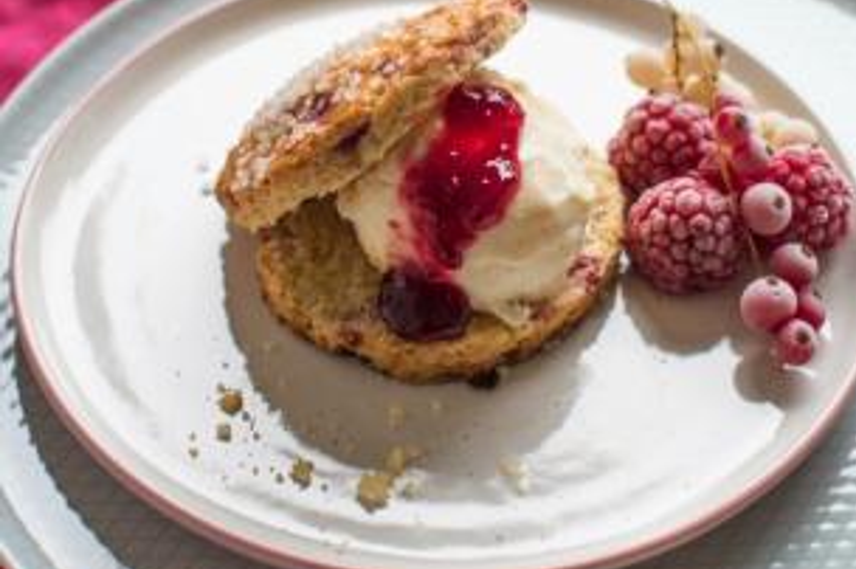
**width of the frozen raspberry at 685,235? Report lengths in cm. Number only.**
2.4

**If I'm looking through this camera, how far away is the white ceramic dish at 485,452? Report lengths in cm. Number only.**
63.6

